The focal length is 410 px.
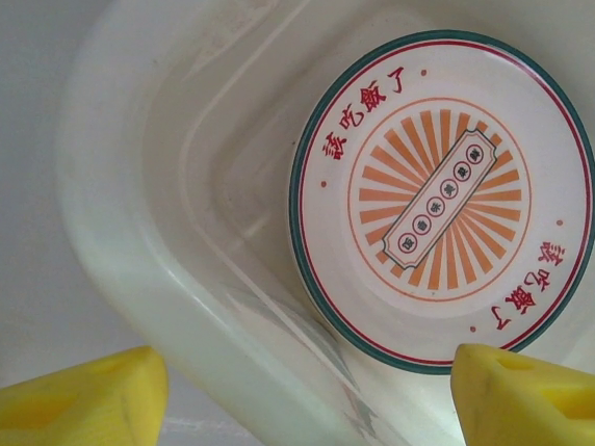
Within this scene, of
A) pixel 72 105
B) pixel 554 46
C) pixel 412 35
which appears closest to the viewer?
pixel 72 105

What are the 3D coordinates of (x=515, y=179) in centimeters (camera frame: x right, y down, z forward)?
(12.7, -2.5, 23.4)

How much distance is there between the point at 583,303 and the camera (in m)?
0.302

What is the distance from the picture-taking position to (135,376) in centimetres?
8.0

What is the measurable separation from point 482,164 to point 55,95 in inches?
9.57

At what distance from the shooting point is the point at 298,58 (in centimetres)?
24.9

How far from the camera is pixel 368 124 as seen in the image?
213 millimetres

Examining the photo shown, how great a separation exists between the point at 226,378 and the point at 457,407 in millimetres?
54

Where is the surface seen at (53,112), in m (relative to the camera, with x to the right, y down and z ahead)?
(-0.136, -0.062, 0.226)

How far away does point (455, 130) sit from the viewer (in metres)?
0.225

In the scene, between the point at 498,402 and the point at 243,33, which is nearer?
the point at 498,402

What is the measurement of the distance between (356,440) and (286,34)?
0.228 meters

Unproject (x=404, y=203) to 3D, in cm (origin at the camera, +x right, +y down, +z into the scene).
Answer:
(5.8, -1.1, 22.3)

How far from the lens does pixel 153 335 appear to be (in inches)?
2.89

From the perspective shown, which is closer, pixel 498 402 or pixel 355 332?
pixel 498 402

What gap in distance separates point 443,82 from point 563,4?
0.507ft

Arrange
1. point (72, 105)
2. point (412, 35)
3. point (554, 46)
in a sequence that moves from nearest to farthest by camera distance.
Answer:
point (72, 105), point (412, 35), point (554, 46)

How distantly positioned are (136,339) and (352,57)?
21.6 centimetres

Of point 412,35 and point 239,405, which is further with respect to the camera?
point 412,35

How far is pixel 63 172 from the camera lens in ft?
0.226

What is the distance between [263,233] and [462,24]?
195 millimetres

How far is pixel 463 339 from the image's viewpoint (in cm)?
22.7

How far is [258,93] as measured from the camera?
0.246 m
